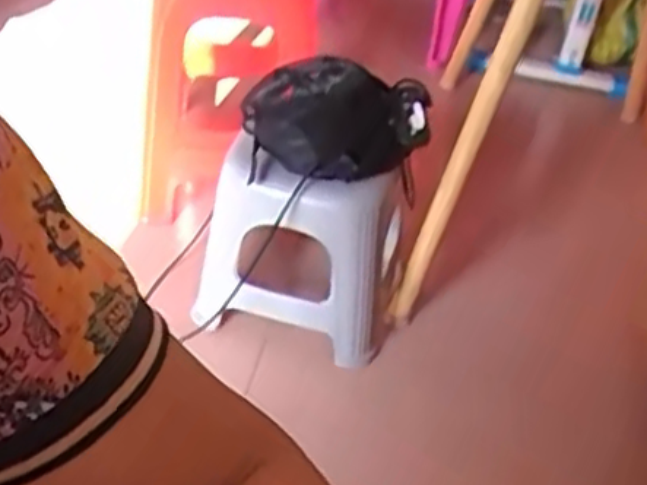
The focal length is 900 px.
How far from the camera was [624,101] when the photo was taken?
90.80 inches

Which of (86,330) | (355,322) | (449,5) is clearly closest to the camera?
(86,330)

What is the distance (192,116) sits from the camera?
187.3 cm

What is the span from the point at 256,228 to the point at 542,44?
1335 mm

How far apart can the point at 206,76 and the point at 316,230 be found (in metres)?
0.727

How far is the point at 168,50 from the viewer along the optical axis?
1.451m

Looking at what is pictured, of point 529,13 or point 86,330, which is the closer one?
point 86,330

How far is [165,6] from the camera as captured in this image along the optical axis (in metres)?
1.461

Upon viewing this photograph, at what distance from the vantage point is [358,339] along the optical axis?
1397mm

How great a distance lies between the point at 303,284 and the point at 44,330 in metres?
1.121

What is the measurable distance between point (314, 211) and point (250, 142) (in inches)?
5.42

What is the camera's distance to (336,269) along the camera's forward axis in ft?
4.426

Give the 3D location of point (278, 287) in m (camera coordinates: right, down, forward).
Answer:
(-0.070, 0.068, 1.376)

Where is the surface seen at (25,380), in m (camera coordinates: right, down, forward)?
(-0.083, 0.038, 0.247)

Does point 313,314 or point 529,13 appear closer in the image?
point 529,13

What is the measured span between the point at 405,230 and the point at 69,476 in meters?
1.216

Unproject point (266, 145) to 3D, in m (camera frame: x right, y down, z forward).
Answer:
(-0.083, -0.142, 1.313)

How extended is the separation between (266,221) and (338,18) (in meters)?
1.089

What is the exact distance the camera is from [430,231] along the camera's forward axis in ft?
4.911

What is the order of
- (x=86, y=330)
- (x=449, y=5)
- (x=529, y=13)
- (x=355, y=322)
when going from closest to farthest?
(x=86, y=330) < (x=529, y=13) < (x=355, y=322) < (x=449, y=5)

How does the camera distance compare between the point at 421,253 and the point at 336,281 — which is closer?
the point at 336,281

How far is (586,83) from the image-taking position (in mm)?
2255

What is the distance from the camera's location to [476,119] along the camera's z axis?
54.42 inches
